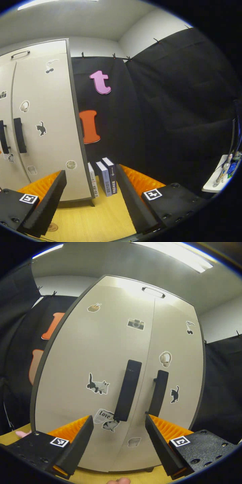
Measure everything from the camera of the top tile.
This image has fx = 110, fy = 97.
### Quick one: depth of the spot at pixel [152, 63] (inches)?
About 35.2 in

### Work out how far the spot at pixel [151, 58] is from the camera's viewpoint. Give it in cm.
About 87.9 cm

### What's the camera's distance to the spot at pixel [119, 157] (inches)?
About 37.6 in

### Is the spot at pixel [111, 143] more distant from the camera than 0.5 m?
Yes

